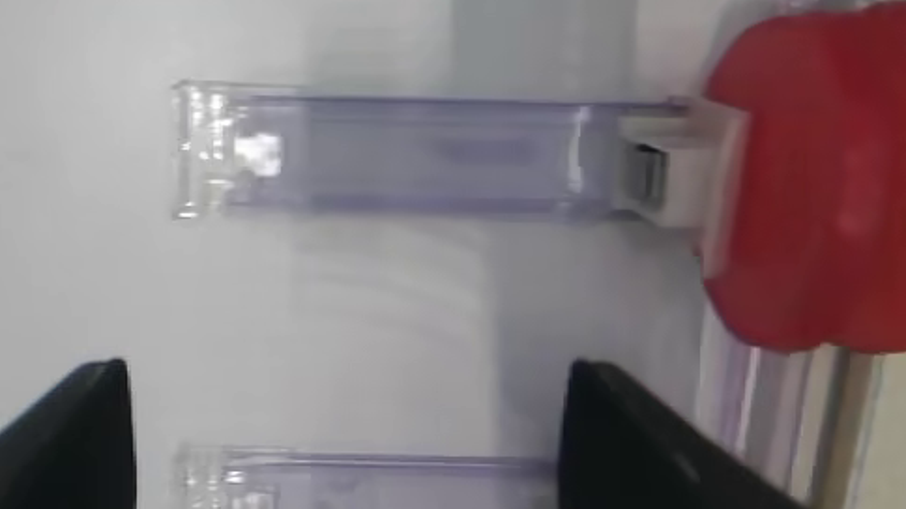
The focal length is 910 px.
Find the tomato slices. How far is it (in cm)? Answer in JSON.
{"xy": [837, 178], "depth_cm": 18.6}
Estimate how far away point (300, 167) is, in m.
0.27
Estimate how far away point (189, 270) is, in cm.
27.4
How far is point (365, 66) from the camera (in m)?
0.26
